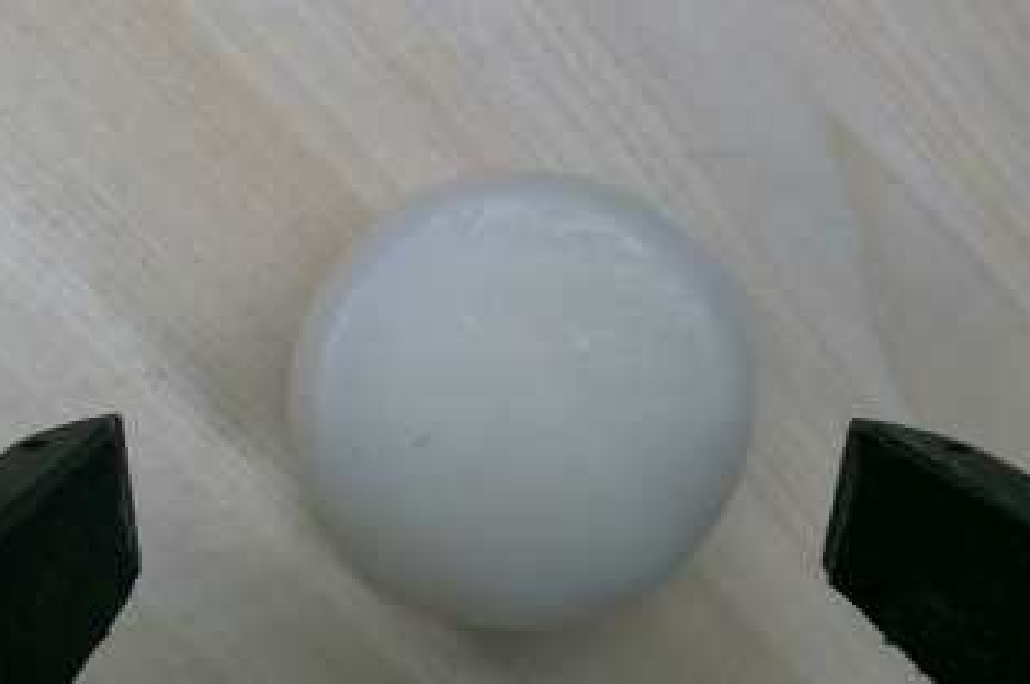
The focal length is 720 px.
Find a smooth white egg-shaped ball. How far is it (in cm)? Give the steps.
Position in the image: (521, 360)
Edge pixels: (291, 402), (751, 402)
Span in pixels = 751 - 291 = 460 px
Physical span ≈ 6.2 cm
Distance from the camera = focal length × physical span / span in pixels = 720 × 6.2 / 460 = 9.7 cm
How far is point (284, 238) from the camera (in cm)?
12.5
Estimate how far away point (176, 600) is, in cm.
13.5
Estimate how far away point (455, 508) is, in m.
0.09
